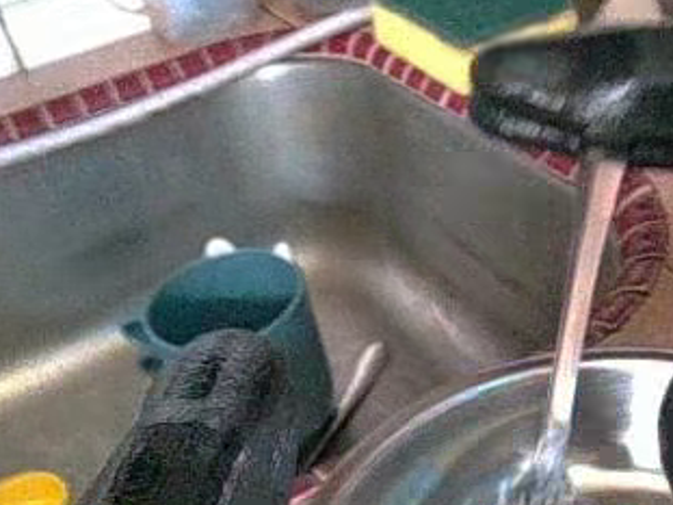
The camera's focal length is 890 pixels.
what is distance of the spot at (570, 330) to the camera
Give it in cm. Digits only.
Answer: 21.9
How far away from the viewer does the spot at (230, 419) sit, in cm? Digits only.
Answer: 8.2
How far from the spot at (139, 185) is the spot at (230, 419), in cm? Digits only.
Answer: 45.2
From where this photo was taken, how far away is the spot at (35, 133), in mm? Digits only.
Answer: 488
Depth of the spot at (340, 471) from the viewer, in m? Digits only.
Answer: 0.209
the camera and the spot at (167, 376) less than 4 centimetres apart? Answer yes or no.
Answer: no
